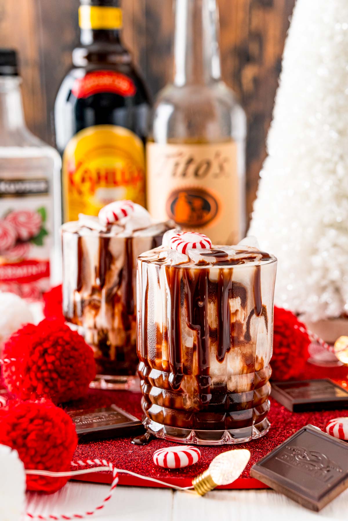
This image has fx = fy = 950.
Q1. Do you know how wide the creamy cocktail drink at pixel [205, 338] is? Say it as you would aloud.
A1. seven centimetres

Q2. From this vantage point, how far off is the glass foot at pixel [207, 434]? Say it as you would aloud.
A2. fifty-three centimetres

Q3. The glass foot at pixel [207, 434] — how long is it? Say it as you would aloud.
A3. seven centimetres

